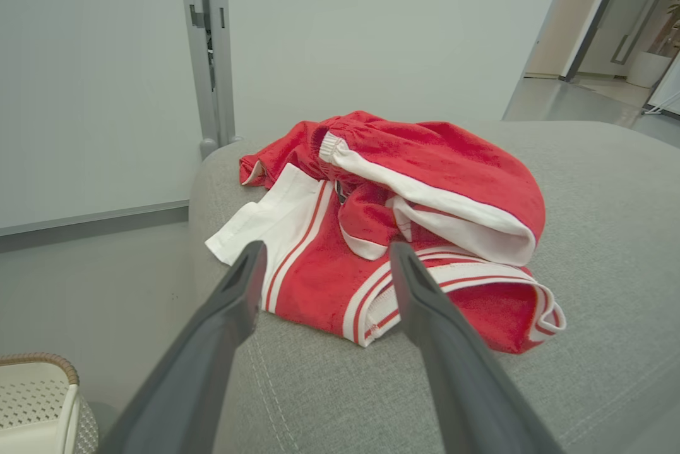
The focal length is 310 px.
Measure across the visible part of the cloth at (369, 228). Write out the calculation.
Actual size ≈ 26.2 cm
Edge pixels: (227, 222), (538, 237)
Size in the image = √((538 - 227)² + (237 - 222)²) = 311 px
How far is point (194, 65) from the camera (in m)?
0.628
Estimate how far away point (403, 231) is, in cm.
23.4
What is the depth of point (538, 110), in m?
2.302
